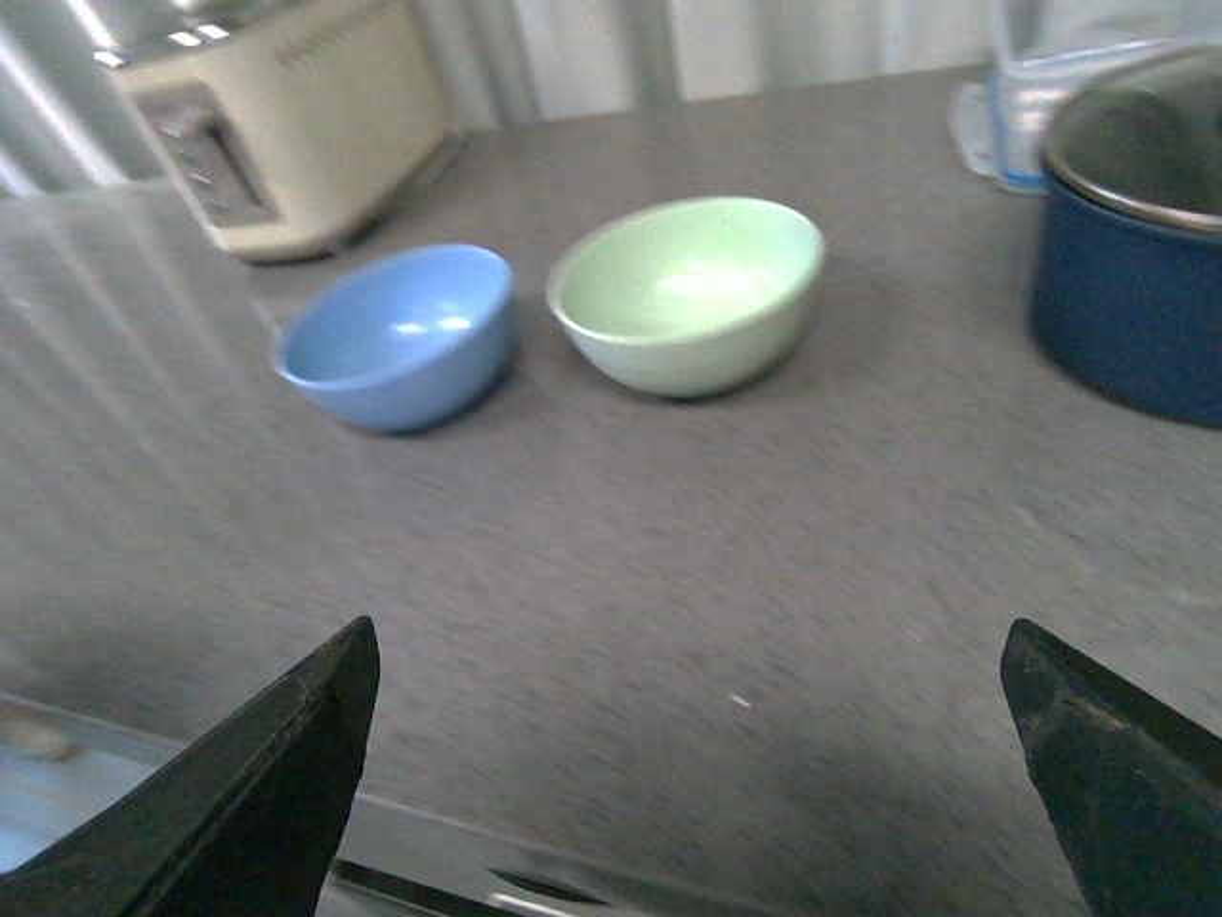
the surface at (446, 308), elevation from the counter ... 2.4 centimetres.
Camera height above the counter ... 23.5 centimetres.
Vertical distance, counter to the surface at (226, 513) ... 0.0 centimetres.
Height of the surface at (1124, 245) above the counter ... 7.2 centimetres.
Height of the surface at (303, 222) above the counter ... 4.2 centimetres.
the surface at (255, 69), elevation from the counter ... 15.1 centimetres.
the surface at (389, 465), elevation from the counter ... 0.0 centimetres.
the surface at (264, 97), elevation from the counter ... 13.3 centimetres.
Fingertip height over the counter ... 15.2 centimetres.
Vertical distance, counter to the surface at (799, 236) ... 5.1 centimetres.
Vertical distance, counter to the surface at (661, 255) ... 3.7 centimetres.
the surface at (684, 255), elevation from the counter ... 3.3 centimetres.
